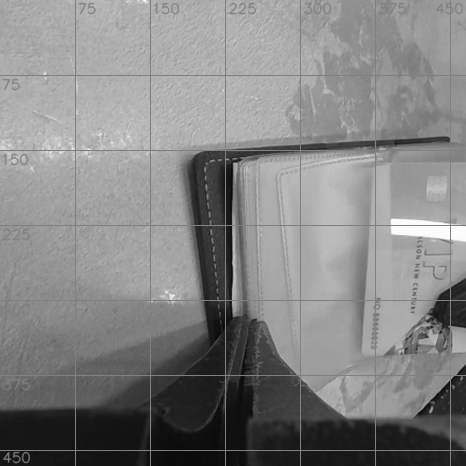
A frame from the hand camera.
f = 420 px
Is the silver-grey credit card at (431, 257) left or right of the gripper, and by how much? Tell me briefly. Probably 7.6 centimetres right.
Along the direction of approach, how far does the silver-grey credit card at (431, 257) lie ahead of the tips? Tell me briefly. Roughly 3.7 centimetres ahead of the tips.
